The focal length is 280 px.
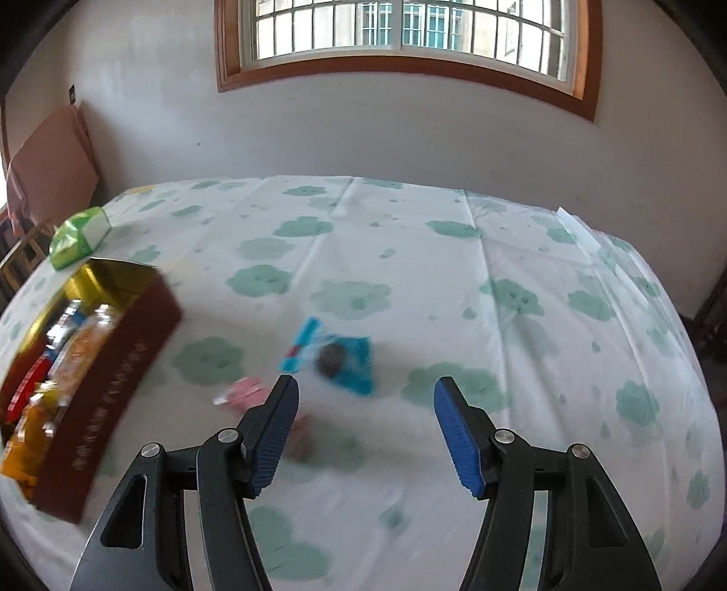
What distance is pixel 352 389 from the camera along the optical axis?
172 mm

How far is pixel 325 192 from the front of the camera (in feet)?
1.278

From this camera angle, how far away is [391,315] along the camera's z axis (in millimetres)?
219

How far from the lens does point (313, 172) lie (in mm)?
1070

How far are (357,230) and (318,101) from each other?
0.905 m

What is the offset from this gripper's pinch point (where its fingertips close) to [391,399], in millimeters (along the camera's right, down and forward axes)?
(16, 21, 40)

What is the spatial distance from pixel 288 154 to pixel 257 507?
1.218 metres

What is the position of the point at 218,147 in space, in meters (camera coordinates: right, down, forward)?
(-0.702, -0.772, 1.055)

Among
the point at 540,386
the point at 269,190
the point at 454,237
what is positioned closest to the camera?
the point at 540,386

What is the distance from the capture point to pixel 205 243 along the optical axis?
0.974 feet

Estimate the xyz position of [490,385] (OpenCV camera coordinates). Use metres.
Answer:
(0.087, 0.053, 0.173)

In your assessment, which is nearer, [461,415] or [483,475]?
[483,475]

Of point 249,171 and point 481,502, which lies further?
point 249,171

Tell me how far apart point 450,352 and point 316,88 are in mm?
1092

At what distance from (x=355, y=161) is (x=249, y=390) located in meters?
1.066

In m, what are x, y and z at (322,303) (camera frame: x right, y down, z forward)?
(-0.034, -0.004, 0.226)

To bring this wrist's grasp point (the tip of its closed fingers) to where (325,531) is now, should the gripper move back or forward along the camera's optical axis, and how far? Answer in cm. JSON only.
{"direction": "back", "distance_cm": 1.8}

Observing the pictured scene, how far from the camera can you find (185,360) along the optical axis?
183 millimetres

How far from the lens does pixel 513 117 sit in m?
0.721

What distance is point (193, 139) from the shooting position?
3.397 ft

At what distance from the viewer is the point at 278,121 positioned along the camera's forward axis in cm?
93.2

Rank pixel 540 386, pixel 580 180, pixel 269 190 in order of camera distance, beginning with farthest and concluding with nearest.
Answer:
pixel 580 180, pixel 269 190, pixel 540 386

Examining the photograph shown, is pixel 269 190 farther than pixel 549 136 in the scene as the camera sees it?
No

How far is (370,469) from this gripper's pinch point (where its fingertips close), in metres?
0.054

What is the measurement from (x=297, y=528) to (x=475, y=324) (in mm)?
190

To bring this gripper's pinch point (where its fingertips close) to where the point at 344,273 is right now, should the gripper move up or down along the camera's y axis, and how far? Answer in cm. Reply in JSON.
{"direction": "up", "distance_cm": 6.8}

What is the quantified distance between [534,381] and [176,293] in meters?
0.326
